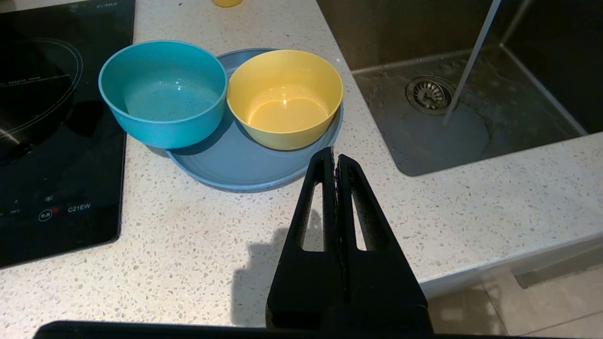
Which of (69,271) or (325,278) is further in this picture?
(69,271)

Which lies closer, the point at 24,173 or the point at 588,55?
the point at 24,173

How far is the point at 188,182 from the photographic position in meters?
0.315

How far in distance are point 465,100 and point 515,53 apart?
0.192 meters

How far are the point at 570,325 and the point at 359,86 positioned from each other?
989 mm

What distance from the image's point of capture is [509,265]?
294mm

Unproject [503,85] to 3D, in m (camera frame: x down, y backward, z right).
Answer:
(-0.192, -0.669, 0.441)

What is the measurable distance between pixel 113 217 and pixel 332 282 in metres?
0.289

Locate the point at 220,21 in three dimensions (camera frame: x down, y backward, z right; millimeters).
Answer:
(-228, -460, -123)

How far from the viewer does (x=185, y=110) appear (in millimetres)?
339

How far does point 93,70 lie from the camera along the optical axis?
1.327 feet

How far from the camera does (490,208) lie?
0.300 metres

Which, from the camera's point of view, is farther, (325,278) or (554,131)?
(554,131)

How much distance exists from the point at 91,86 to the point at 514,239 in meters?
0.507

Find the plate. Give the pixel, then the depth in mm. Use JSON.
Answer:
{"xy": [235, 163], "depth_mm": 324}

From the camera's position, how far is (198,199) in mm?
305

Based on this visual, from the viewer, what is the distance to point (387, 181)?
12.50 inches

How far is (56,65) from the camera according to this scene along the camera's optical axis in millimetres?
411
